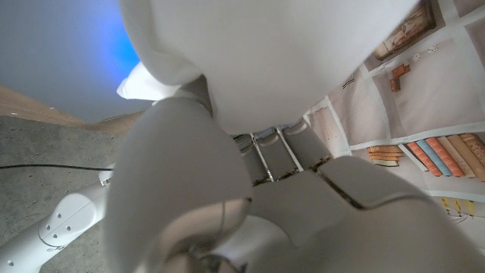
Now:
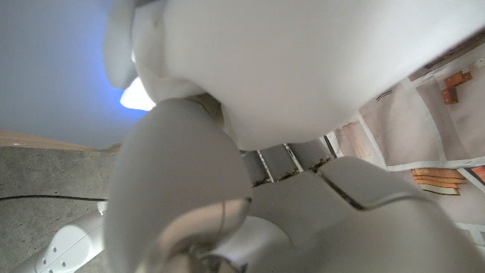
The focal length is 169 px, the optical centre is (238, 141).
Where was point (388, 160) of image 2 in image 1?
[350, 140]
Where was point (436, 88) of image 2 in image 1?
[386, 78]
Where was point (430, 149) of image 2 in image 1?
[380, 130]
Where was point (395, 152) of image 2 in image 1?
[356, 133]
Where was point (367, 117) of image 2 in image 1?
[335, 102]
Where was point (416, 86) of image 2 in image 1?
[372, 75]
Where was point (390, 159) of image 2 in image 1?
[352, 140]
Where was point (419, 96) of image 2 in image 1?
[374, 84]
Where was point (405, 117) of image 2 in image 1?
[364, 102]
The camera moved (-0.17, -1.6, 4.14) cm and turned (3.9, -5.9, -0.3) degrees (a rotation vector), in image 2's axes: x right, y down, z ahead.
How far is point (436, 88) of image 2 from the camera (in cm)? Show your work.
Match in image 1: (386, 78)
Lens distortion: small, but non-square pixels can throw off triangulation
Depth: about 39.7 cm
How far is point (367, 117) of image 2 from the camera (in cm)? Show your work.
Match in image 1: (335, 102)
Lens distortion: small
Corrected for the turn = (335, 102) rotated by (-3.9, 5.9, 0.3) degrees = (358, 112)
Disparity in x = 358 - 367 = -9 px, too small to triangulate
Depth: about 58.6 cm
